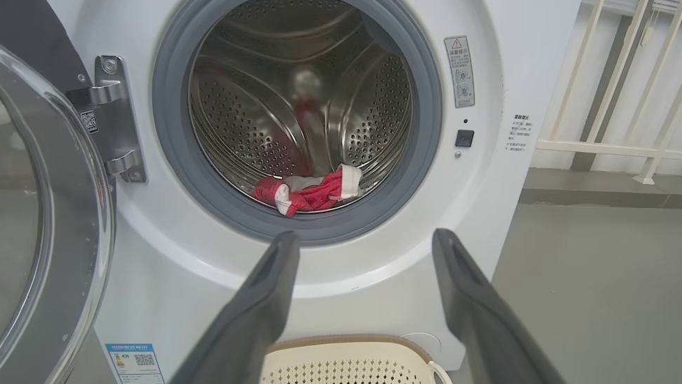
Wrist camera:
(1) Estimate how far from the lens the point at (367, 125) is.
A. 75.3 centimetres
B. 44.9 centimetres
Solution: A. 75.3 centimetres
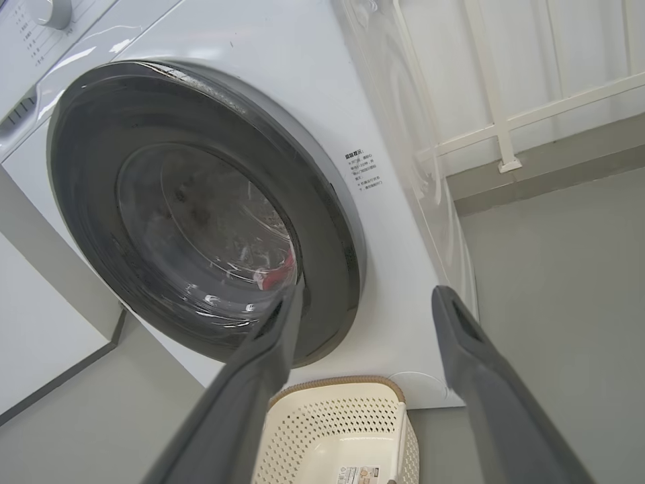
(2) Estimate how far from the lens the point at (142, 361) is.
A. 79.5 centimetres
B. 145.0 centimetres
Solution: B. 145.0 centimetres
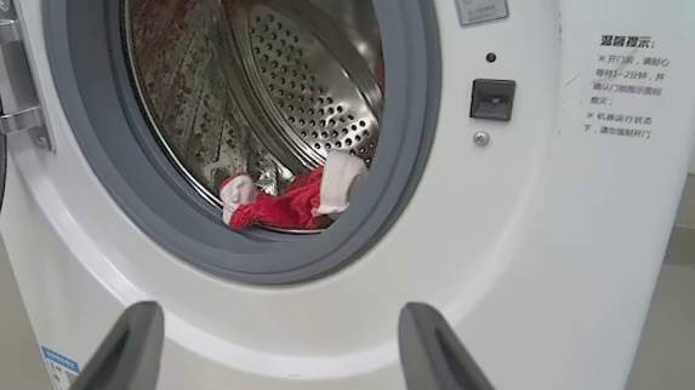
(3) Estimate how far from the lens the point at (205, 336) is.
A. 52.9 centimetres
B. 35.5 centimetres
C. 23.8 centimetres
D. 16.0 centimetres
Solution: A. 52.9 centimetres
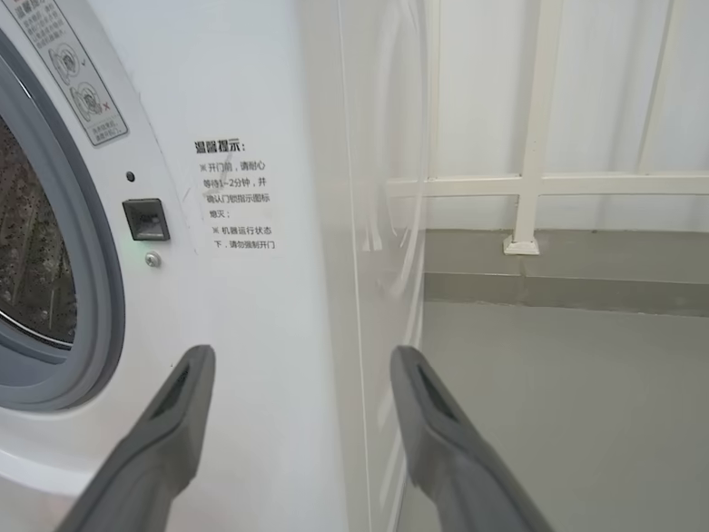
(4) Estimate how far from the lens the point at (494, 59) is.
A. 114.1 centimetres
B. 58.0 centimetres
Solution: A. 114.1 centimetres
